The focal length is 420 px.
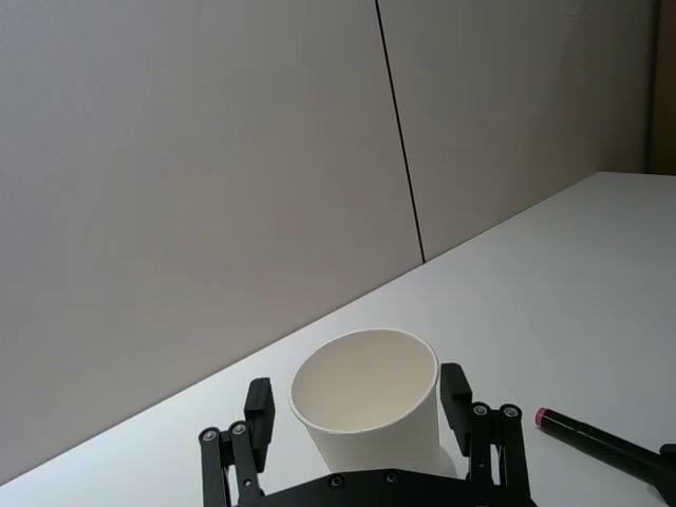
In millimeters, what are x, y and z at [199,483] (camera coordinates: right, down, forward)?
(-113, 189, 331)

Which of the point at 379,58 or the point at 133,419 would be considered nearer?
the point at 133,419

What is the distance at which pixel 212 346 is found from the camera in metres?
0.470

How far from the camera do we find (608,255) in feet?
1.656

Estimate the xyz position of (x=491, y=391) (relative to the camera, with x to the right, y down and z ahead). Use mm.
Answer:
(128, 121, 348)

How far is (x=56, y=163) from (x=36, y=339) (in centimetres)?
16.1

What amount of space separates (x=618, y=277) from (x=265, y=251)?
398mm

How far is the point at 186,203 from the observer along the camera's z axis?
417 millimetres

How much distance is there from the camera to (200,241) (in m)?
0.434

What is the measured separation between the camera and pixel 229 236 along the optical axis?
0.449m

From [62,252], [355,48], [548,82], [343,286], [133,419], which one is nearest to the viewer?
[62,252]

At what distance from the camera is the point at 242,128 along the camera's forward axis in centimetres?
42.8

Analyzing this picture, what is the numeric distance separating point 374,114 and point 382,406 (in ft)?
1.144

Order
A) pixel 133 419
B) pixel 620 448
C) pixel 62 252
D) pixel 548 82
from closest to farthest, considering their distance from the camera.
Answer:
pixel 620 448
pixel 62 252
pixel 133 419
pixel 548 82

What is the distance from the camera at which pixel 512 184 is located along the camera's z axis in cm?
66.3

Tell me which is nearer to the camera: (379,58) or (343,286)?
(379,58)

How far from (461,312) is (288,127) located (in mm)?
277

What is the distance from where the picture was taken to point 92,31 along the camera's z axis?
34.4 centimetres

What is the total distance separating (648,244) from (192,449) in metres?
0.563

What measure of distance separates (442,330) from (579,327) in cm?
13.0

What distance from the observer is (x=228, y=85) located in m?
0.410

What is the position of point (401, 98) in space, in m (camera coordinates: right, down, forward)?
(0.077, -0.185, 0.516)

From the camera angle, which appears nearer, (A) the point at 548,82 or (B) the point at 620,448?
(B) the point at 620,448
